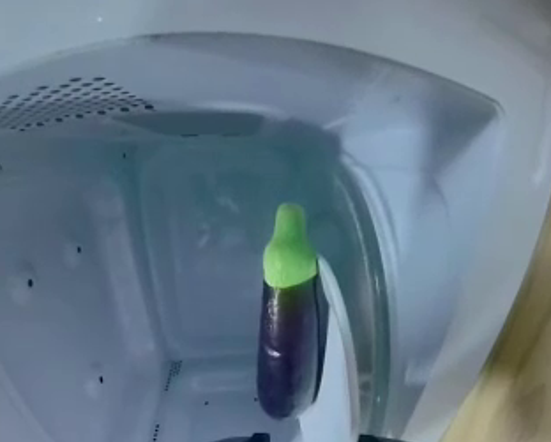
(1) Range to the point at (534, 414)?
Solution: 59 mm.
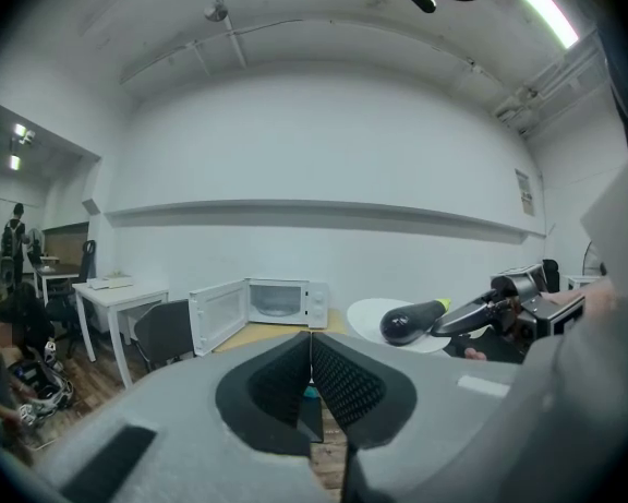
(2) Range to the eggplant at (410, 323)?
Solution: 162 mm.
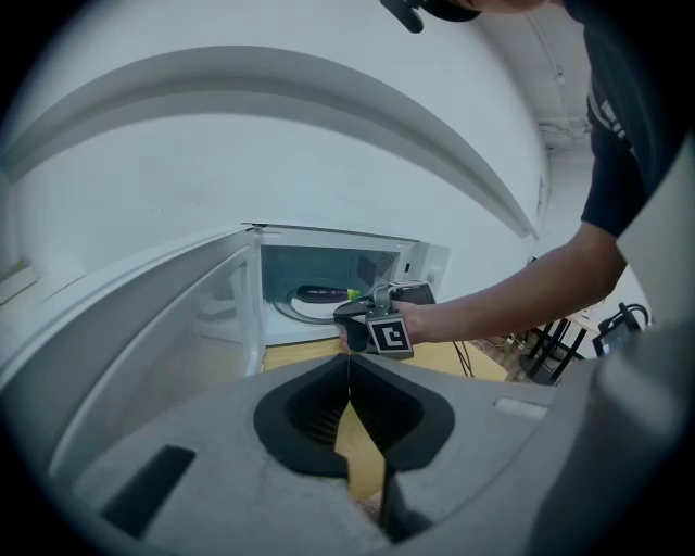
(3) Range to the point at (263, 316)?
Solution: 277 mm.
